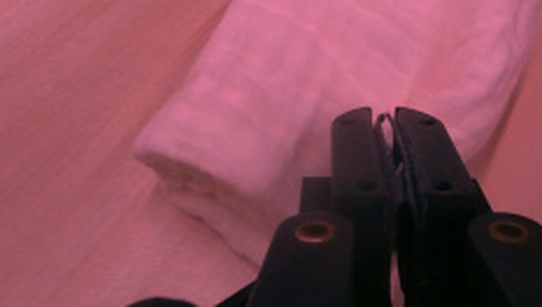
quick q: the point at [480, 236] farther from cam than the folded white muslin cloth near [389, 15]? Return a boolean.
False
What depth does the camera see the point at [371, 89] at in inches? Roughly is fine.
In this image, the depth of the point at [371, 89] is roughly 4 in.
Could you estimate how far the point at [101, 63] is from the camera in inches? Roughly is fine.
The camera is separated from the point at [101, 63] by 5 in.
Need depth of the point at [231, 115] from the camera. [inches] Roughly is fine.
The point at [231, 115] is at a depth of 4 in.
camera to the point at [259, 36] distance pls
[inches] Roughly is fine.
The image puts the point at [259, 36] at a depth of 4 in.
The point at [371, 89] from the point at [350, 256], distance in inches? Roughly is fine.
The distance separating the point at [371, 89] and the point at [350, 256] is roughly 2 in.
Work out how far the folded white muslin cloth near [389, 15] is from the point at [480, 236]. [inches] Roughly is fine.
The vector from the folded white muslin cloth near [389, 15] to the point at [480, 236] has a length of 3 in.
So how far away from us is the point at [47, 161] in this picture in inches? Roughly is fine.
Judging by eye, the point at [47, 161] is 5 in from the camera.
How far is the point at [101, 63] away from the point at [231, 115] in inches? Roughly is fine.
The distance separating the point at [101, 63] and the point at [231, 115] is roughly 2 in.
